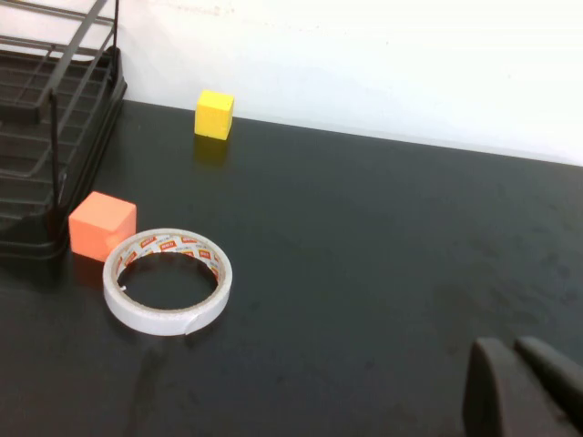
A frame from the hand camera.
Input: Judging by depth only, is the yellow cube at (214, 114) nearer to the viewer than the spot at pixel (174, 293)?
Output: no
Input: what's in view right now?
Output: A dark tabletop with a black wire rack at the left, an orange cube, a yellow cube and a roll of tape, plus a blurry dark gripper part at the lower right.
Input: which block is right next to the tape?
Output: the orange one
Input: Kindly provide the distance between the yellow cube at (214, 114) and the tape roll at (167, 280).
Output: 22.2 centimetres
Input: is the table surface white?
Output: No, the table surface is black.
